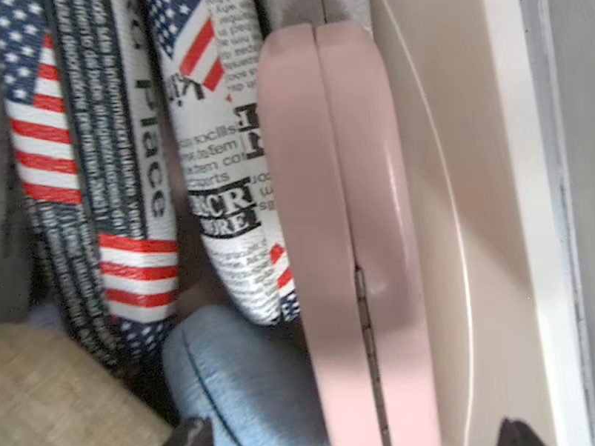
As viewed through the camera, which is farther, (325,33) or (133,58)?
(133,58)

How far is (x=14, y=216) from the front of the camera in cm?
15.7

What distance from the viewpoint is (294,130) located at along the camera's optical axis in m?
0.105

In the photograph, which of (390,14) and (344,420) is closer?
(344,420)

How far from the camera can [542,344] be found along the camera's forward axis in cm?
14.0

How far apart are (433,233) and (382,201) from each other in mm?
69

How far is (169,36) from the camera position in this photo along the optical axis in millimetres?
150

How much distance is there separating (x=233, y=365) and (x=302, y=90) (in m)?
0.090

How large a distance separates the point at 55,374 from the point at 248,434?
0.180 feet

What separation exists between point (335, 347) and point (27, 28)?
0.366 ft

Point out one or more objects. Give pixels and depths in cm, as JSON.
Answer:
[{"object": "pink case", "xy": [364, 290], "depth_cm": 12.1}]

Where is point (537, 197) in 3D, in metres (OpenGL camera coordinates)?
(0.068, 0.007, -0.133)

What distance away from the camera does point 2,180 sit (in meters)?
0.153

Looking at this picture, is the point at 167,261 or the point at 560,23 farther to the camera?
the point at 560,23

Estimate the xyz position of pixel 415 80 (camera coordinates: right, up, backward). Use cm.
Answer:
(4.1, 4.6, -16.2)

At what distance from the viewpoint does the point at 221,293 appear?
0.620 ft

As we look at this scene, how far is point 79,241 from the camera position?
154 millimetres

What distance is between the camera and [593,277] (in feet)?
1.336
